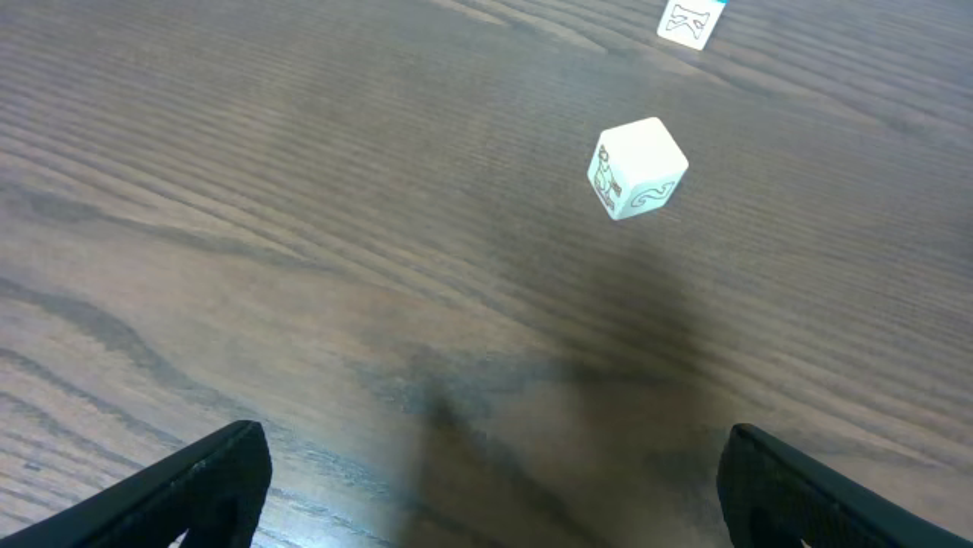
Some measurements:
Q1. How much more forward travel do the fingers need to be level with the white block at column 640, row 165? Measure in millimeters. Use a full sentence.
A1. Moving straight along its axis, the tool tip reaches the level of the white block at column 640, row 165 after 137 mm.

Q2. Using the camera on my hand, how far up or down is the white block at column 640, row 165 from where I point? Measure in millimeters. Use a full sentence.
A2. In the gripper's frame, the white block at column 640, row 165 sits relative to its pointing line, up or down, at 22 mm up.

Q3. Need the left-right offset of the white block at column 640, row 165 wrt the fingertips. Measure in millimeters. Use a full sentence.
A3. The lateral shift required before the jaws line up with the white block at column 640, row 165 is 64 mm right.

